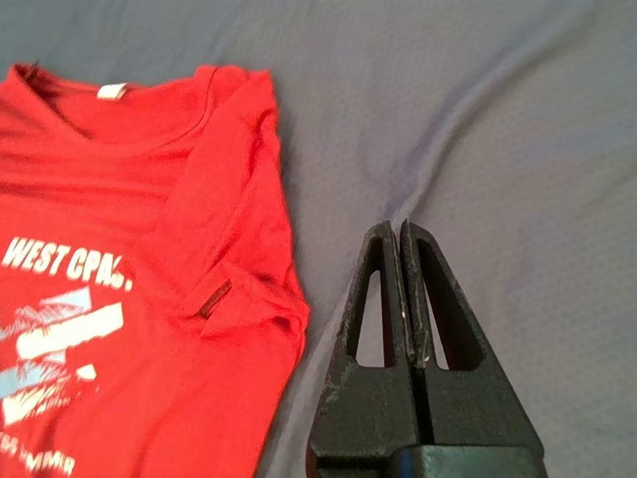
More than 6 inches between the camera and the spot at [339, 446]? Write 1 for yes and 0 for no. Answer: 0
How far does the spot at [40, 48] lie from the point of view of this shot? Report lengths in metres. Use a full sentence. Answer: In camera coordinates, the spot at [40, 48] has a depth of 0.477 metres.
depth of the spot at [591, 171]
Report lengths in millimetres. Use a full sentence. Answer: Relative to the camera, the spot at [591, 171] sits at a depth of 300 millimetres.
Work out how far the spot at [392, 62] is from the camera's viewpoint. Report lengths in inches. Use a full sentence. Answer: The spot at [392, 62] has a depth from the camera of 14.3 inches.
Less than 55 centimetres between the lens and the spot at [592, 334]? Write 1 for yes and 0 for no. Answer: 1
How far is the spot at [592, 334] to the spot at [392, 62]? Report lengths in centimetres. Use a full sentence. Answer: In the real scene, the spot at [592, 334] and the spot at [392, 62] are separated by 26.6 centimetres, point to point.
